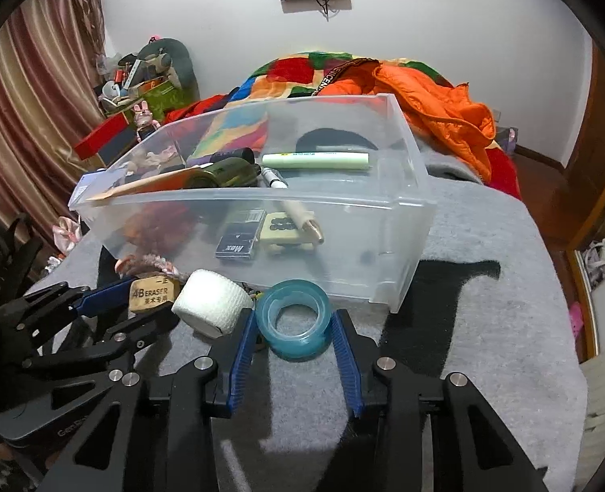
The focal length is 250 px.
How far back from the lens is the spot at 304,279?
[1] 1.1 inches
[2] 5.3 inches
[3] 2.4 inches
[2]

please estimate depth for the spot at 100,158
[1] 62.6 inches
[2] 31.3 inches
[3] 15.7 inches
[2]

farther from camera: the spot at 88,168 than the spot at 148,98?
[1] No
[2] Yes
[1]

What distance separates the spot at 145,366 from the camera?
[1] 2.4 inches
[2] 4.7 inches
[2]

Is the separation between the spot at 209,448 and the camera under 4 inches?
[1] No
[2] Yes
[2]

